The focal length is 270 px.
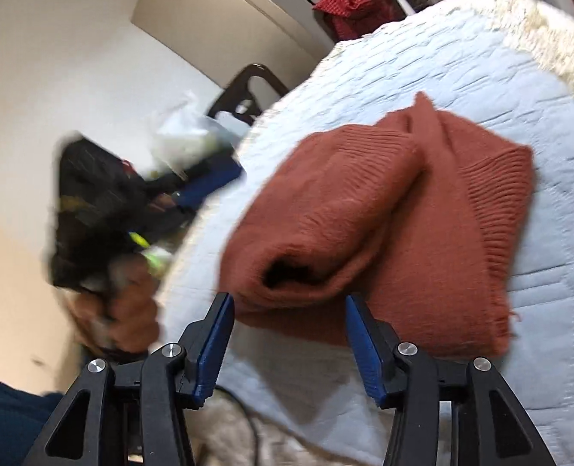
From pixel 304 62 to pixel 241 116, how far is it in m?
0.421

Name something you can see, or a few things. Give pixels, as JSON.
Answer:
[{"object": "quilted pale-blue tabletop", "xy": [546, 331]}]

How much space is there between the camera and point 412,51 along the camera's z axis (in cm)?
27.8

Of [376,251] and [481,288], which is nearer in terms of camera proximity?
[481,288]

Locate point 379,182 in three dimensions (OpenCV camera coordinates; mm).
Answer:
(47, -26, 129)

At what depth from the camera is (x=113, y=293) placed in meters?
0.161

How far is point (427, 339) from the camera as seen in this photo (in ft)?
0.305

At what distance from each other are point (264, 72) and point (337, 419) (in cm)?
103.2

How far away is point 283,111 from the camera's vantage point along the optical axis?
597mm

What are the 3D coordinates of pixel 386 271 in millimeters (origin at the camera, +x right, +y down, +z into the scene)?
(50, 19, 125)

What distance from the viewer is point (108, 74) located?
3.104ft

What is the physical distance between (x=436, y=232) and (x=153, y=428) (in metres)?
0.131

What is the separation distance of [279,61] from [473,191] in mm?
1296

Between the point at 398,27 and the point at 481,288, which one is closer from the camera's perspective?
the point at 481,288

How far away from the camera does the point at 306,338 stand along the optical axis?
161 mm

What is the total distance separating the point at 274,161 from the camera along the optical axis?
1.382 feet

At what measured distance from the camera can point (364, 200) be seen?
127 mm

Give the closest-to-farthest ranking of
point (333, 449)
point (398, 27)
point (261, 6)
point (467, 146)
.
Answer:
point (333, 449) < point (467, 146) < point (398, 27) < point (261, 6)
